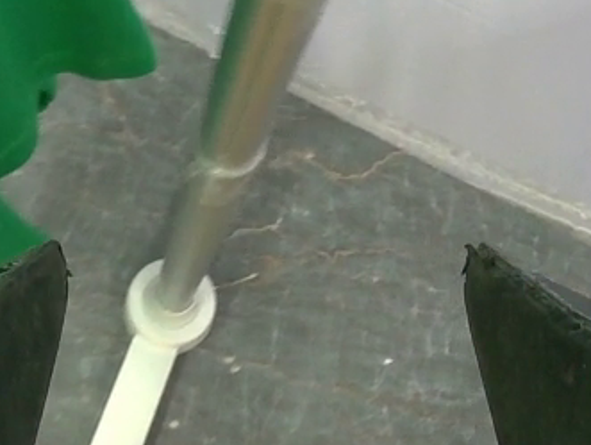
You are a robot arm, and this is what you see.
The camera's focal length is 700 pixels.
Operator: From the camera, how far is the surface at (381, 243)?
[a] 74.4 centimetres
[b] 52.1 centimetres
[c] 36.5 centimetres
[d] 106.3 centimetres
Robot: [b] 52.1 centimetres
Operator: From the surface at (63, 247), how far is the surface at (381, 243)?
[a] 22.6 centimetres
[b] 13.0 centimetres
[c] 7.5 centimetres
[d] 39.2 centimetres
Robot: [a] 22.6 centimetres
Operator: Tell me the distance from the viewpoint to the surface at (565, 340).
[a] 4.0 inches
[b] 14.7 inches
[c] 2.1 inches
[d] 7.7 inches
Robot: [a] 4.0 inches
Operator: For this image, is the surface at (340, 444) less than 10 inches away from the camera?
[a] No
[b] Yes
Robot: [a] No
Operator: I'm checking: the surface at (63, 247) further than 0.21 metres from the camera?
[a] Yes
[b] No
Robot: [a] Yes
